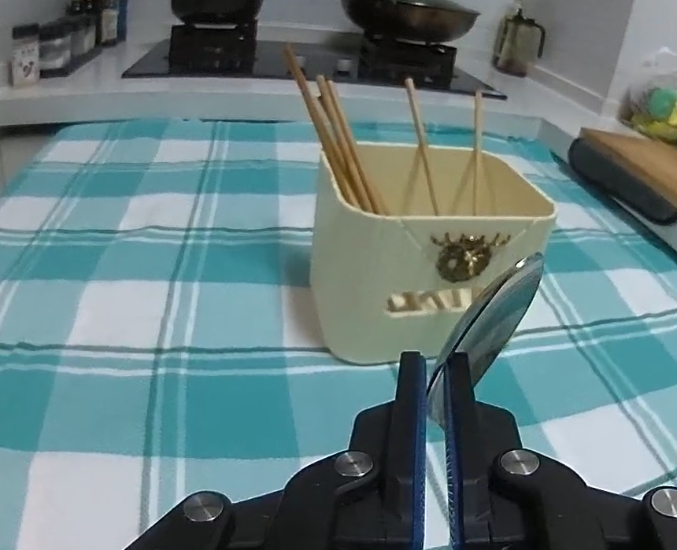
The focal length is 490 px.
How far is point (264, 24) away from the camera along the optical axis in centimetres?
117.7

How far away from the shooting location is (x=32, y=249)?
0.422 metres

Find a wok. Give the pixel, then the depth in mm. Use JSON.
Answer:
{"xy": [408, 17], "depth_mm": 866}

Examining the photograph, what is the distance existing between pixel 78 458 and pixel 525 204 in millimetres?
370

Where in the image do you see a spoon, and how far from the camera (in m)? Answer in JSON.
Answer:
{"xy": [495, 308], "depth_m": 0.130}

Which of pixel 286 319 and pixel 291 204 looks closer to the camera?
pixel 286 319

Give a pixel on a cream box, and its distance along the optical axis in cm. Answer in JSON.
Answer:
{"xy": [433, 263], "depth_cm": 31.0}

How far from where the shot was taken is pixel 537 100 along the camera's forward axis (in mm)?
963

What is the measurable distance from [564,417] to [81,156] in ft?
2.175

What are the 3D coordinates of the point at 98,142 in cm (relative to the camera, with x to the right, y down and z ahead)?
(-36.4, -18.5, 64.4)

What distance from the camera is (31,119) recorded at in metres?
0.672

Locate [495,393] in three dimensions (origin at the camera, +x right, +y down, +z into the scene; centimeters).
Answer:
(11.3, 8.9, 33.7)

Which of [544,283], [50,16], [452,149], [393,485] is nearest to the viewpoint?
[393,485]

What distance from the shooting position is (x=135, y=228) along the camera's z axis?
1.554ft

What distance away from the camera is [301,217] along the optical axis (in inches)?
20.61

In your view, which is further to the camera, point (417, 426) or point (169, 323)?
point (169, 323)

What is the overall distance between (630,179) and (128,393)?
66.8cm

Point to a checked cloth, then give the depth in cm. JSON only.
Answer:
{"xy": [116, 312], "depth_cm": 36.9}

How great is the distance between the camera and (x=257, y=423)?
30.2 cm

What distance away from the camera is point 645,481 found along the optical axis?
26.5cm

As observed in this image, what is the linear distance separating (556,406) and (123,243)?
41.1 cm
